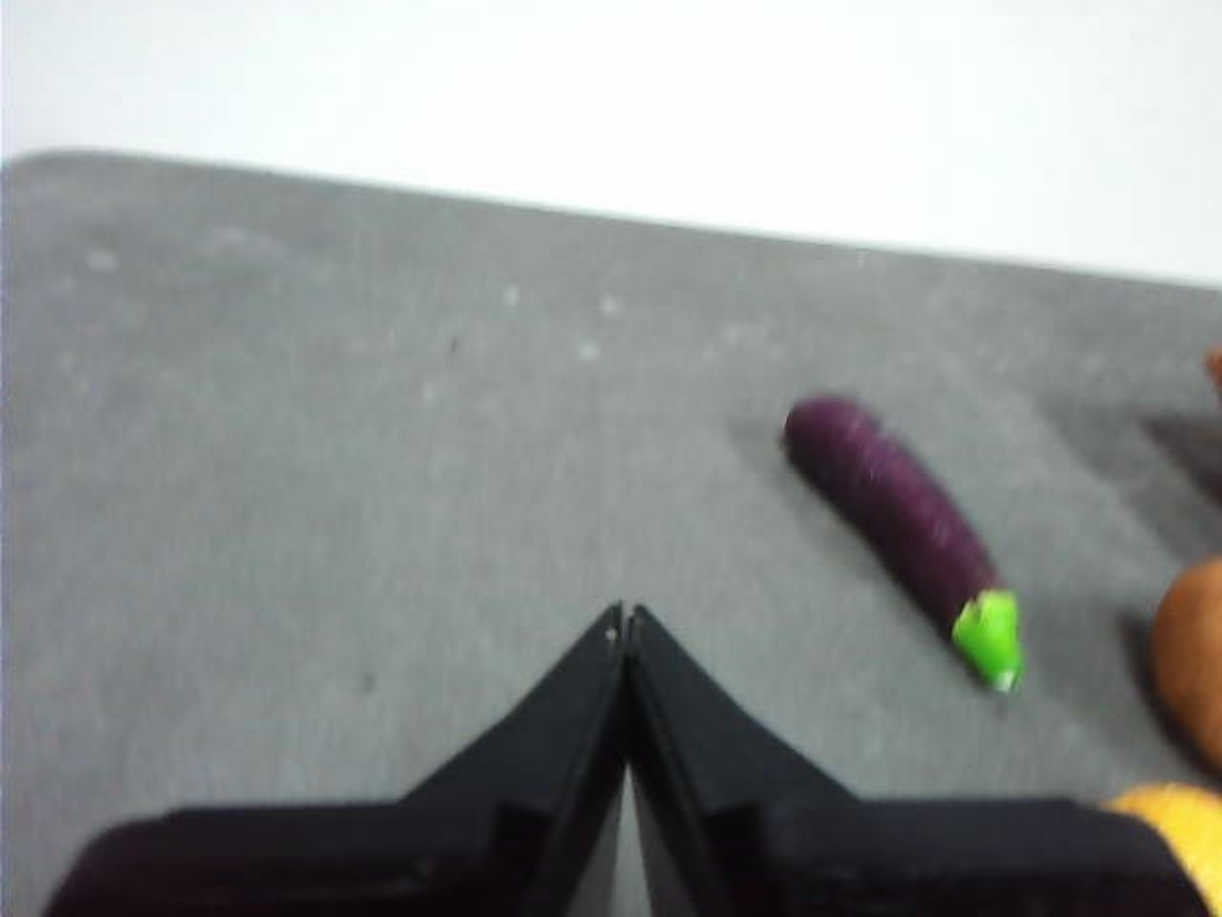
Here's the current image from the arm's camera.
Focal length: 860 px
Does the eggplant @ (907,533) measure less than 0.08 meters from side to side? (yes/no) Yes
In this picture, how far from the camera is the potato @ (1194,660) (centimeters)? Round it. The camera is 30 centimeters from the potato @ (1194,660).
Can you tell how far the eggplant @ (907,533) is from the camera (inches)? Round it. 14 inches or so.
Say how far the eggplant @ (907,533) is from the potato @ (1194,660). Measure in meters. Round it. Estimated: 0.11 meters.
